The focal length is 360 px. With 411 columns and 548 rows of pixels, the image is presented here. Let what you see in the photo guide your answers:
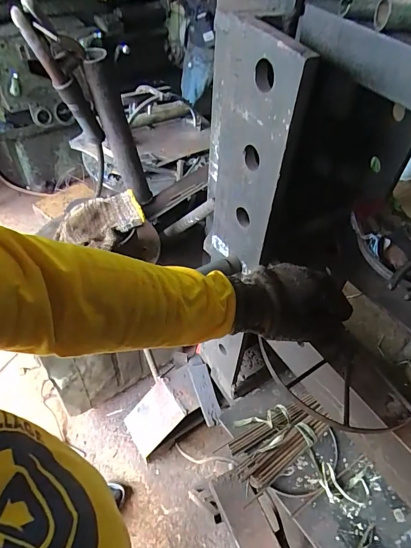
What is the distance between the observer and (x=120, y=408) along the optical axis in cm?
134.6

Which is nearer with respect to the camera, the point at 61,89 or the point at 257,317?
the point at 257,317

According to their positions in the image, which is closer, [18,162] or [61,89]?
[61,89]

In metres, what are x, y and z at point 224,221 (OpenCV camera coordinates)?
(0.031, -0.082, 0.590)

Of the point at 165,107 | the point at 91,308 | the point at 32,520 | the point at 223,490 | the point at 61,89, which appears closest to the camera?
the point at 32,520

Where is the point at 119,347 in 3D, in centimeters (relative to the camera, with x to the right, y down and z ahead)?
(-8.4, 7.3, 35.8)

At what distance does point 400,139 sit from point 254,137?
0.939ft

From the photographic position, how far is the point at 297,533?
108.2 centimetres

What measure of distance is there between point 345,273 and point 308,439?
451mm

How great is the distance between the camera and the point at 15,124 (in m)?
1.97

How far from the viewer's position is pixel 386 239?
56.6 cm

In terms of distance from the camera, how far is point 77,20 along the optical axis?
1.91m

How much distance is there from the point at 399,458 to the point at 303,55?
50.9 centimetres

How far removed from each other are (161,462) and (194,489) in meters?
0.15

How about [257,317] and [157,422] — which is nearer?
[257,317]

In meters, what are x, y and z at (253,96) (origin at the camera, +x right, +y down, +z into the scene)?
(0.056, -0.198, 0.422)

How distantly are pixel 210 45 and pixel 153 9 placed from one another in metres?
0.60

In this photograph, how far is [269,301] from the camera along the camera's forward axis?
0.42m

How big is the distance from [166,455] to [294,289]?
1.06 metres

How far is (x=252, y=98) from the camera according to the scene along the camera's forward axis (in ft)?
1.39

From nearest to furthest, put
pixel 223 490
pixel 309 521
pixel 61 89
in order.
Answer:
1. pixel 61 89
2. pixel 309 521
3. pixel 223 490

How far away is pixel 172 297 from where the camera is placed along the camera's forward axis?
0.36 metres

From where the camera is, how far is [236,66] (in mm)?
436
